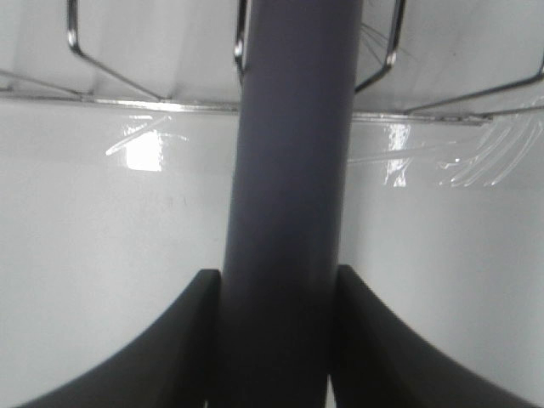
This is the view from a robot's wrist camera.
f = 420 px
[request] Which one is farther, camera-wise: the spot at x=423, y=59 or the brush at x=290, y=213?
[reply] the spot at x=423, y=59
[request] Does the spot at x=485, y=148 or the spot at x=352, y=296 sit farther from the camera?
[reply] the spot at x=485, y=148
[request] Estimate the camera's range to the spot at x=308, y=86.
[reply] about 4 inches
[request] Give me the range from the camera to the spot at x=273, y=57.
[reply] about 4 inches
